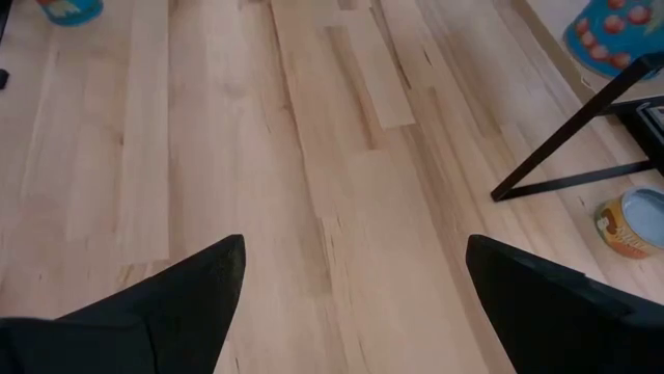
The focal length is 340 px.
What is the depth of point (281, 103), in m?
0.387
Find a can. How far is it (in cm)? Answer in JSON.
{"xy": [630, 214], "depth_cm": 31.6}
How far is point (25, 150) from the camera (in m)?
0.343
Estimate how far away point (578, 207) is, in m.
0.347
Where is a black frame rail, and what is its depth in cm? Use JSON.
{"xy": [641, 124], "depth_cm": 38.4}
